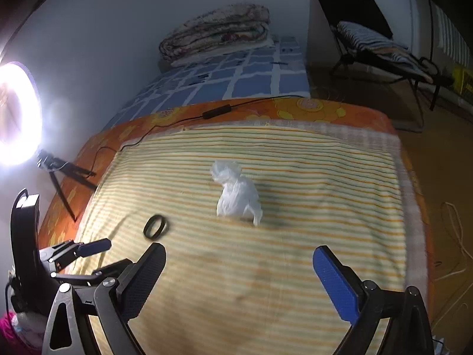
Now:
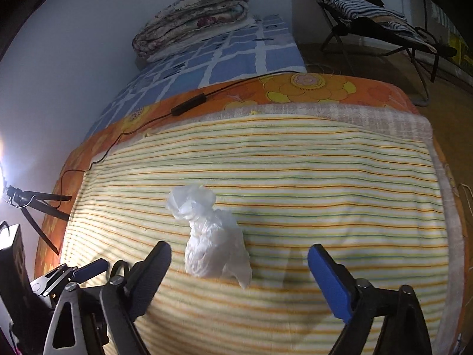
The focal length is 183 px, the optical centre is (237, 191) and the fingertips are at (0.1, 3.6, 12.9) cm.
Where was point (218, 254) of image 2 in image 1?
[243, 199]
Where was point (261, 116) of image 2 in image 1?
[272, 127]
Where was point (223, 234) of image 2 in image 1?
[247, 188]
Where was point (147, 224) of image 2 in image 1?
[184, 189]
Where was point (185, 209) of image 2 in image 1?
[223, 173]
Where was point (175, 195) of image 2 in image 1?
[218, 165]
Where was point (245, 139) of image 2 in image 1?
[260, 140]
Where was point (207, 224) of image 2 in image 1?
[237, 182]
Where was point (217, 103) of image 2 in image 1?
[240, 114]
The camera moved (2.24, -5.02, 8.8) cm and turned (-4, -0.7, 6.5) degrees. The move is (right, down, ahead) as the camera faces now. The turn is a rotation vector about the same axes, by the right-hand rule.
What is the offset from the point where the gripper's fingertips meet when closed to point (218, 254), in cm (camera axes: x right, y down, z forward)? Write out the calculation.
Match in image 1: (243, 199)
Lens distortion: small
Corrected for the turn = (243, 199) rotated by (4, 0.7, -6.5) degrees = (245, 185)
Parallax in y = 185 − 254 = -69 px
Pixels from centre = 185 − 191 = -6 px
Depth = (focal length × move down − pixels from centre × move ahead) / parallax = (183 × (-5.02) − (-6) × 8.8) / (-69) = (-918.66 − (-52.8)) / (-69) = -865.86 / (-69) = 12.5 cm
Right of the camera ≈ -1.4 cm
Down from the camera ≈ 4.5 cm
Offset = (right, down, depth) − fingertips = (-1.4, 4.5, 12.5) − (0.1, 3.6, 12.9) = (-1.5, 0.9, -0.4) cm
Between the fingers? yes
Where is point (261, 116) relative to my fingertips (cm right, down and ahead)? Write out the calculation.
Match in image 1: (272, 127)
Lens distortion: small
Corrected for the turn = (272, 127) rotated by (4, 0.7, -6.5) degrees = (267, 108)
Parallax in y = 108 − 116 = -8 px, too small to triangulate
Depth by eye ≈ 20.1 cm
Right of the camera ≈ 2.7 cm
Down from the camera ≈ -8.8 cm
Offset = (right, down, depth) − fingertips = (2.7, -8.8, 20.1) − (0.1, 3.6, 12.9) = (2.6, -12.4, 7.2) cm
Between the fingers? no
